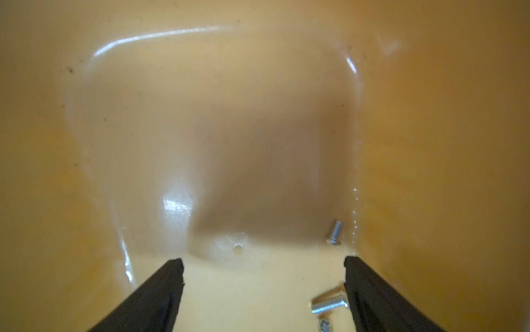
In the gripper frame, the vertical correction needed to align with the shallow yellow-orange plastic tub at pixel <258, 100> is 2.8 inches up.
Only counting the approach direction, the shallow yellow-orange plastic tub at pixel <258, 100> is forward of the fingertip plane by 1.4 inches.
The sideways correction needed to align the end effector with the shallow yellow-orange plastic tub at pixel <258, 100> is 0.1 inches to the left.
